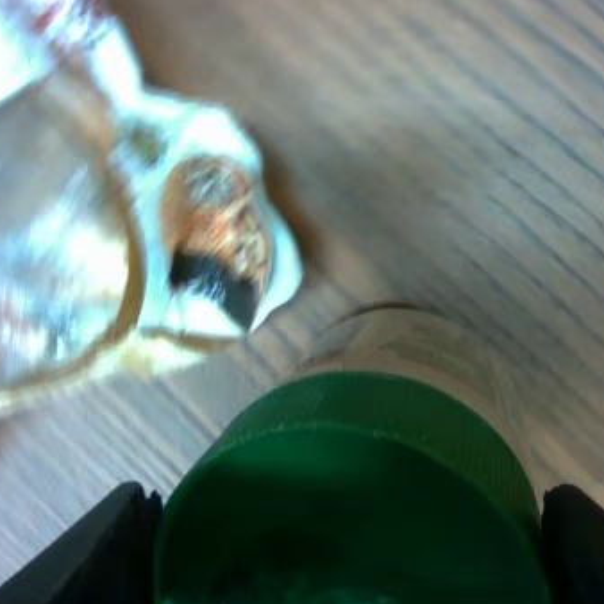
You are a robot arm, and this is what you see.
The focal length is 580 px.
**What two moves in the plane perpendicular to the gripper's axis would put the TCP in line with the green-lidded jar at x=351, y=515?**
Left: 0.1 in, up: 0.6 in.

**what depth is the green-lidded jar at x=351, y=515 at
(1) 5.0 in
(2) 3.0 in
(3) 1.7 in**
2

